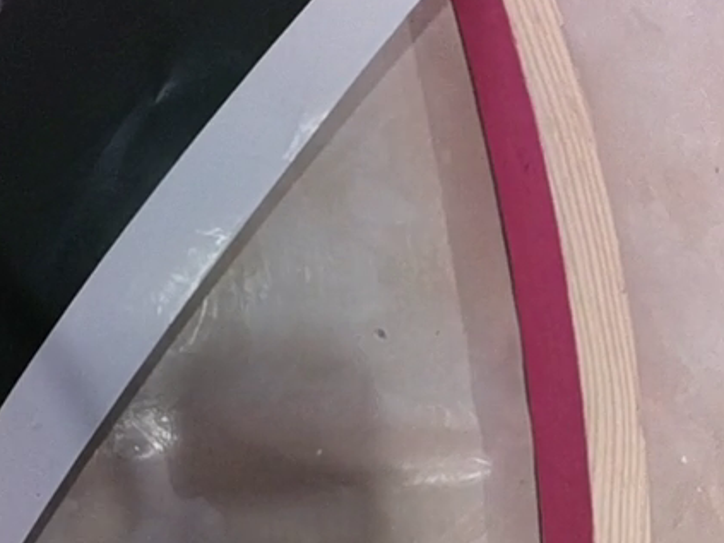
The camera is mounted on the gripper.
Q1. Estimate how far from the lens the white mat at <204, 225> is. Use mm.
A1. Approximately 99 mm.

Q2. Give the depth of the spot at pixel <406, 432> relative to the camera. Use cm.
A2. Approximately 11.2 cm.

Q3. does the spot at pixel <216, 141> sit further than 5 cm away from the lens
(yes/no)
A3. Yes.

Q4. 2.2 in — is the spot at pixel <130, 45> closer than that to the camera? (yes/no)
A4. No.

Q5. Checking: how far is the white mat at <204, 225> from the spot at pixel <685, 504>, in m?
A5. Approximately 0.129 m.

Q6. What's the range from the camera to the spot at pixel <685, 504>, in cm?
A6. Approximately 12.9 cm.

